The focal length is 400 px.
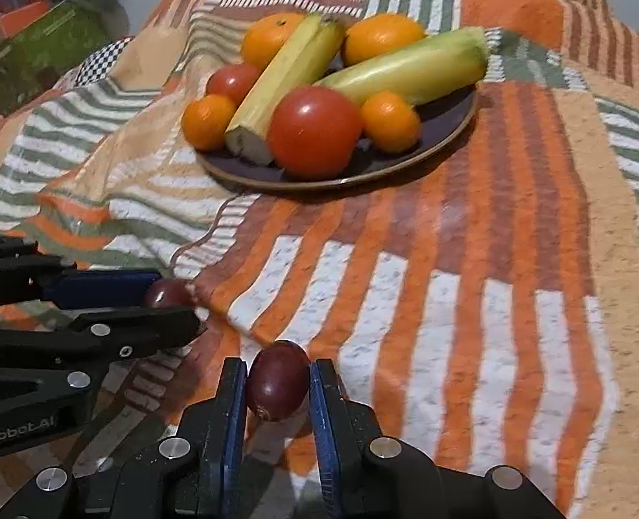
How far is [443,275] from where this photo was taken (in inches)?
6.42

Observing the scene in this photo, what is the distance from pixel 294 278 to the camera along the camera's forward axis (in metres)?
0.17

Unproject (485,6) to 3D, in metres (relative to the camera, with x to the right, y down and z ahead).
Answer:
(0.173, -0.251, 0.317)

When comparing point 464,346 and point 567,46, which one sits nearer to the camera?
point 464,346

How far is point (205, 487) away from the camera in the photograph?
0.209 ft

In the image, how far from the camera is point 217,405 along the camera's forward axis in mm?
87

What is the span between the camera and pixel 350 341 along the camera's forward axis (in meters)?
0.14

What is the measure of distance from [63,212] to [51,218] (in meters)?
0.01

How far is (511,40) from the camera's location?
0.30 metres

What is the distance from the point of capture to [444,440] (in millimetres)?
111

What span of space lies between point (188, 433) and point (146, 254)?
0.15m

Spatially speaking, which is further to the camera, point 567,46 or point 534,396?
point 567,46

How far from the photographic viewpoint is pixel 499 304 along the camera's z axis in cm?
15.2

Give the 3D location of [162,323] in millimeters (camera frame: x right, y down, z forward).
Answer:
(-59, 24, 143)

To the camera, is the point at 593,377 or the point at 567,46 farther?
the point at 567,46

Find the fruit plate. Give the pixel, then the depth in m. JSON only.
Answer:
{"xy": [454, 122], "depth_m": 0.205}

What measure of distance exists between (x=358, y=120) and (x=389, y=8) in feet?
0.90

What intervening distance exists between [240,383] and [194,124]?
181 millimetres
